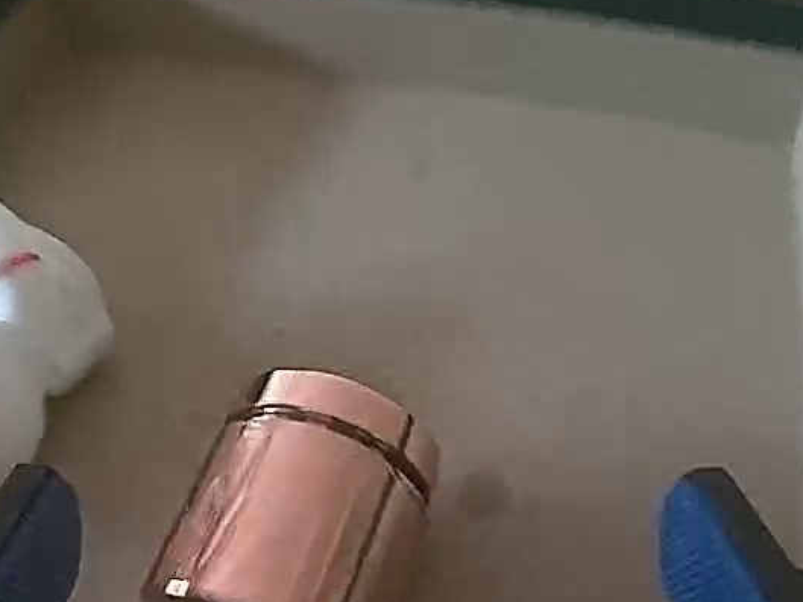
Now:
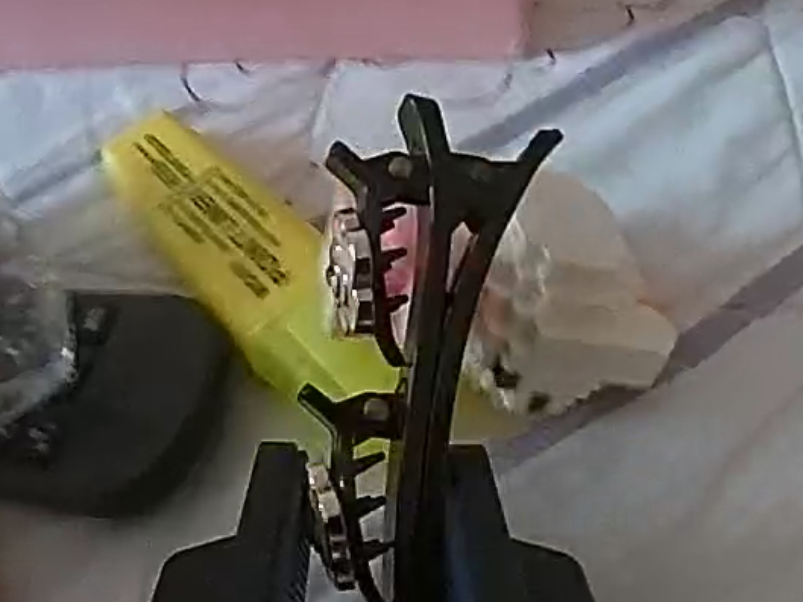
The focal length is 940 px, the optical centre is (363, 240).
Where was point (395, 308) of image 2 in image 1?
out of view
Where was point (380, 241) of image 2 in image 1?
out of view
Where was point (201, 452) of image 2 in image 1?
out of view
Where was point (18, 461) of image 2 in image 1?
out of view
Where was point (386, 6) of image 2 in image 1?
out of view
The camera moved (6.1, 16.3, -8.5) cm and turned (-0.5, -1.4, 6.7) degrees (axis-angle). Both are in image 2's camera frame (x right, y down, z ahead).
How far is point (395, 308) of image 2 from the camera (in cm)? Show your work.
Same point in image 1: out of view, so can't triangulate
Depth by eye ≈ 12.0 cm
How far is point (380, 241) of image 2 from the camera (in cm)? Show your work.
Same point in image 1: out of view, so can't triangulate
Depth by eye ≈ 11.9 cm
